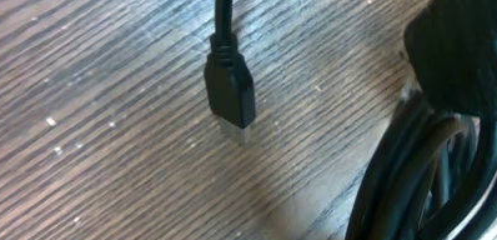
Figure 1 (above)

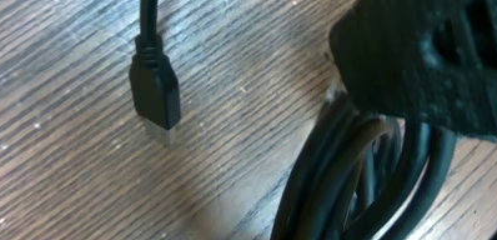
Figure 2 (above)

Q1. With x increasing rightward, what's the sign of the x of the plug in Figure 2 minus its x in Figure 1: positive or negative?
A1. negative

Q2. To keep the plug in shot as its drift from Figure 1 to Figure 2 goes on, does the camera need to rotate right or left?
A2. left

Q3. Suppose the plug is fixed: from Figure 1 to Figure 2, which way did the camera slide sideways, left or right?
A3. right

